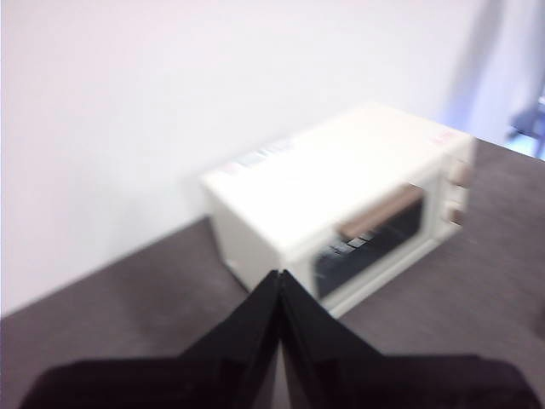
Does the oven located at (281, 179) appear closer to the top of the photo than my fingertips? Yes.
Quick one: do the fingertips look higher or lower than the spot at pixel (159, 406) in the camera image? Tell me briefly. In the camera image, the fingertips appear higher than the spot at pixel (159, 406).
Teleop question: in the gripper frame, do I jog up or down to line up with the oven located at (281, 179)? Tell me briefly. Move the gripper down.
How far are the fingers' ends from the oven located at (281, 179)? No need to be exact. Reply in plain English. Straight-line range from the fingertips to the oven located at (281, 179): 42 centimeters.
